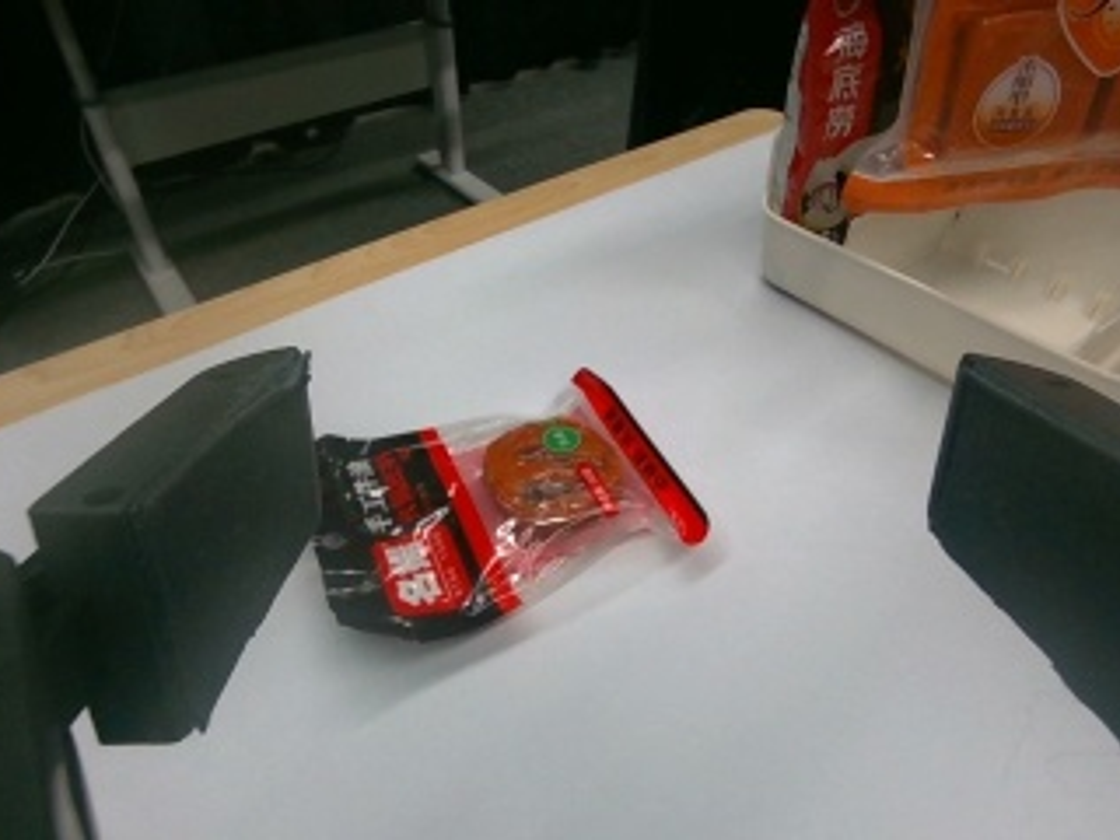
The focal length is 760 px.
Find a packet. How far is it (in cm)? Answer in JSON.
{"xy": [470, 505], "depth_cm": 32.0}
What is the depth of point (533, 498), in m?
0.317
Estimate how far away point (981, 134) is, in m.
0.366
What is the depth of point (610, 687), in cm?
27.7
